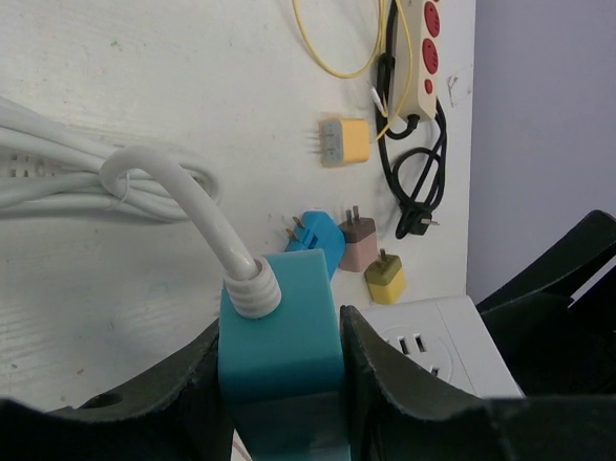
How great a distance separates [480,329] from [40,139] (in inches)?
8.29

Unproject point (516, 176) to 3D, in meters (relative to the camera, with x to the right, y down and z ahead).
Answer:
(0.355, -0.092, 0.686)

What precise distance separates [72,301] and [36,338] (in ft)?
0.08

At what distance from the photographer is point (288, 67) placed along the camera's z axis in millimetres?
344

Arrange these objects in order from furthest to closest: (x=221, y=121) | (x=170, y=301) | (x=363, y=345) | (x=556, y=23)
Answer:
(x=556, y=23) → (x=221, y=121) → (x=170, y=301) → (x=363, y=345)

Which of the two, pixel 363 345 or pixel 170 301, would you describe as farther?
pixel 170 301

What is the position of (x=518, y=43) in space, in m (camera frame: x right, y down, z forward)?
(0.348, -0.309, 0.670)

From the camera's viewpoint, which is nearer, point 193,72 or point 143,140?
point 143,140

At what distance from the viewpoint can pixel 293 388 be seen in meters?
0.10

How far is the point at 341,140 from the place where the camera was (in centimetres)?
36.4

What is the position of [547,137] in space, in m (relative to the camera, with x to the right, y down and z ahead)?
(0.387, -0.150, 0.653)

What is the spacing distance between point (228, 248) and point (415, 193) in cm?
41.7

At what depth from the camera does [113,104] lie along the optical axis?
0.24 meters

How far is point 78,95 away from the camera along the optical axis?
22.5cm

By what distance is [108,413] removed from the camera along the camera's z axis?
2.46 inches

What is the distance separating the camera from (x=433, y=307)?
0.588 ft

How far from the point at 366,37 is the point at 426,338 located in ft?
1.18

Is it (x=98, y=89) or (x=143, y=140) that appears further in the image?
(x=143, y=140)

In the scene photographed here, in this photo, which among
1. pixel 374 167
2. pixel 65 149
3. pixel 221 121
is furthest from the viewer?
pixel 374 167

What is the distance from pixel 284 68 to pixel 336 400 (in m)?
0.30

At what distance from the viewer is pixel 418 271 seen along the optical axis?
1.810 feet

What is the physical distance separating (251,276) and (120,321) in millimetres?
181

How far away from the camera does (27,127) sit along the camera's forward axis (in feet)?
0.59
